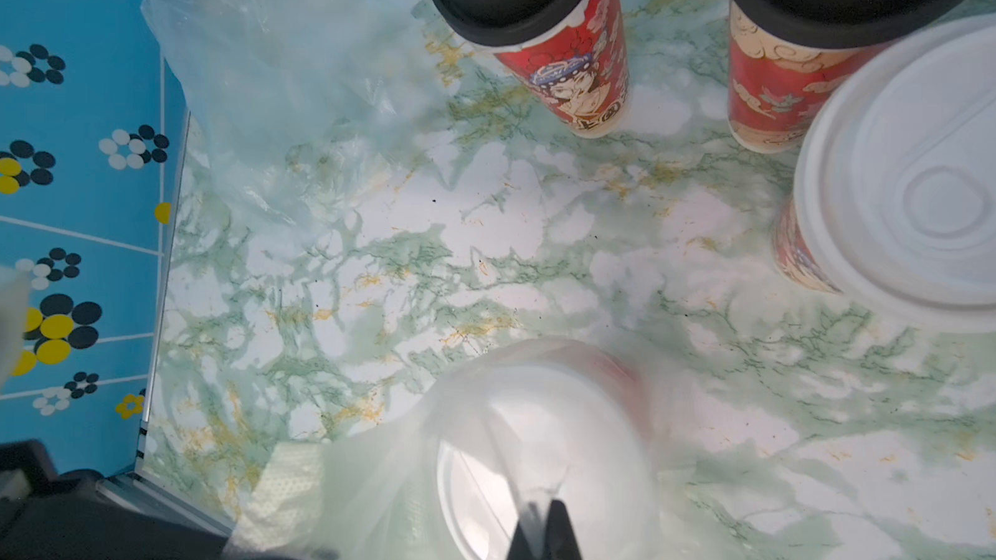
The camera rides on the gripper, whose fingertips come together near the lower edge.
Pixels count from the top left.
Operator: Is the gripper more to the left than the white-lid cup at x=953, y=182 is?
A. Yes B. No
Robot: A.
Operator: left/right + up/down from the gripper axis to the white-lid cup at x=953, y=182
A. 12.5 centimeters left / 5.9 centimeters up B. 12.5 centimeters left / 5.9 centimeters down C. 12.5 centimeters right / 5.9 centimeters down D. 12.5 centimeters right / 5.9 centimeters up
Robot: D.
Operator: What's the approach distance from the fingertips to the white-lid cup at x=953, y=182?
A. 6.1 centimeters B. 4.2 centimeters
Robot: A.
